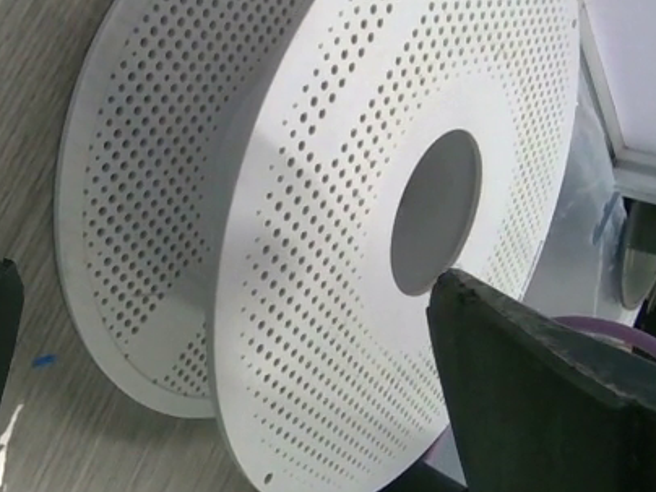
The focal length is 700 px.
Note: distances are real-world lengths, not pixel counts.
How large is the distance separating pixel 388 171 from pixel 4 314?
10.4 cm

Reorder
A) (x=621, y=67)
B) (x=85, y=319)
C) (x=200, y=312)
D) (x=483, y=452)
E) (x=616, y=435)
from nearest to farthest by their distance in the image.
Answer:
(x=616, y=435)
(x=483, y=452)
(x=85, y=319)
(x=200, y=312)
(x=621, y=67)

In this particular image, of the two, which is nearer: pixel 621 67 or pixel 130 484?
pixel 130 484

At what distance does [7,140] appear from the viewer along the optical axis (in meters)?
0.168

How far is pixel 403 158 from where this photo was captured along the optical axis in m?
0.196

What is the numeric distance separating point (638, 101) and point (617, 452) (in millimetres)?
500

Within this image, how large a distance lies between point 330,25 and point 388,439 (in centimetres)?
14.8

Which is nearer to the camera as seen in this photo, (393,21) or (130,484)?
(393,21)

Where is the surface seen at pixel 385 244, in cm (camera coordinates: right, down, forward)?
(1.6, -0.1, 20.5)

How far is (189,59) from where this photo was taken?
207 millimetres

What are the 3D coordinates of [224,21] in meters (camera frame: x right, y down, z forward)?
(-0.032, -0.070, 0.214)

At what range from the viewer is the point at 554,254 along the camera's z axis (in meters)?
0.539

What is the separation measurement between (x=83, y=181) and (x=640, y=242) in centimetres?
61.6

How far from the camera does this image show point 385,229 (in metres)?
0.202

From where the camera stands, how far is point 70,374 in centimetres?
21.1

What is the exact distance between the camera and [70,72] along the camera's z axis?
0.579 feet

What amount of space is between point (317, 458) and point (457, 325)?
9.0 centimetres

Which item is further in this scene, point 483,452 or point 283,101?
point 283,101

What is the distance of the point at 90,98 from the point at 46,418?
9.9 cm

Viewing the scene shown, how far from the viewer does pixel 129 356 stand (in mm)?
226

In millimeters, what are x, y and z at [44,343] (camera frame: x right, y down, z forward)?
(-83, 29, 199)

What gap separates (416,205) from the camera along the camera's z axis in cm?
24.3

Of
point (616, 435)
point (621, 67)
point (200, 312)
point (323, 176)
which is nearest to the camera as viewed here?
point (616, 435)
